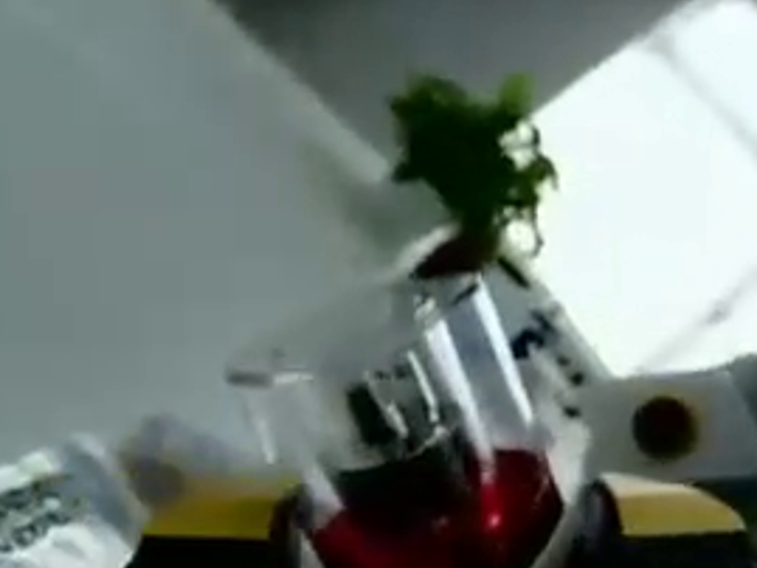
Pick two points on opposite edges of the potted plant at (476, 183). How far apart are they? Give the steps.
Real size ~ 32.3 cm
Endpoints: (457, 86), (492, 257)
Size in pixels = sqrt((492 - 457)**2 + (257 - 86)**2) = 175 px
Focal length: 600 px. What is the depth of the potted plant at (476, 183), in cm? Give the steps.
Distance from the camera = focal length * real size / size in pixels = 600 * 32.3 / 175 = 110.7 cm
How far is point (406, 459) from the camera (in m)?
0.08
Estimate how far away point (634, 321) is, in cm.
222.9
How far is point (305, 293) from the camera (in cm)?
53.9
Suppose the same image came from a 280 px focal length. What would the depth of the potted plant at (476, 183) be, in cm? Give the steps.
Distance from the camera = focal length * real size / size in pixels = 280 * 32.3 / 175 = 51.7 cm
